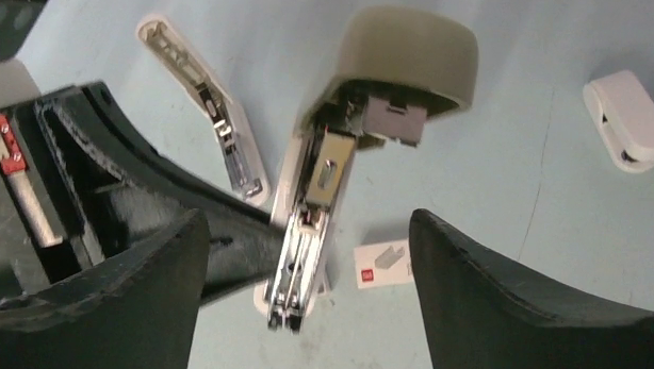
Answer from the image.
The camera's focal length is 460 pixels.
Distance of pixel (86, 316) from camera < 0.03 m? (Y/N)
N.
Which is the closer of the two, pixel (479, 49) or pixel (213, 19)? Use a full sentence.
Between pixel (479, 49) and pixel (213, 19), the one closer to the camera is pixel (479, 49).
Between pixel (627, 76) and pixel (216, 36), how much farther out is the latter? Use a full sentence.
The distance from the camera to pixel (216, 36) minus the distance to pixel (627, 76) comes out to 0.164 m.
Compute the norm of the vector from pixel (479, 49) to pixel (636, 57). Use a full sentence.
The distance of pixel (479, 49) from pixel (636, 57) is about 0.106 m.
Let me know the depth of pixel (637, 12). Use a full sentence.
Measured from the camera, pixel (637, 12) is 0.333 m away.
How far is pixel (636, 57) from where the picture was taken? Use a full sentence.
Measured from the camera, pixel (636, 57) is 0.326 m away.
